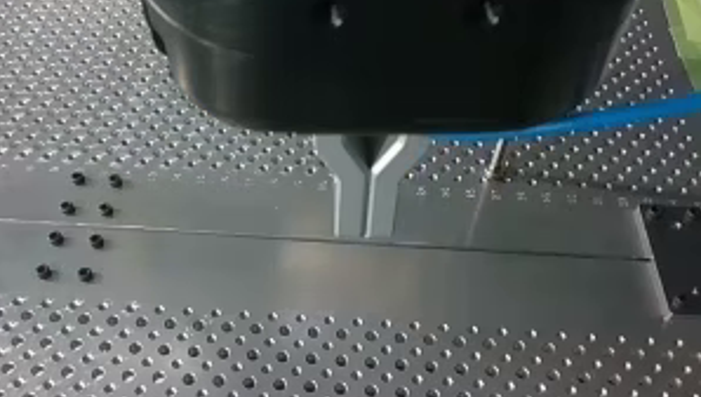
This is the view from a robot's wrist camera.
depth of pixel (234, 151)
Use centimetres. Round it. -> around 60 cm
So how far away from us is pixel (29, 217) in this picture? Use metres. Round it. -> around 0.54 m
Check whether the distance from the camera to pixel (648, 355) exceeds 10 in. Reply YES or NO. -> YES
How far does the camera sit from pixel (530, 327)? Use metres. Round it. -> around 0.51 m
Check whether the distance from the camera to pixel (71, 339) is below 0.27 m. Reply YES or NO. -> NO
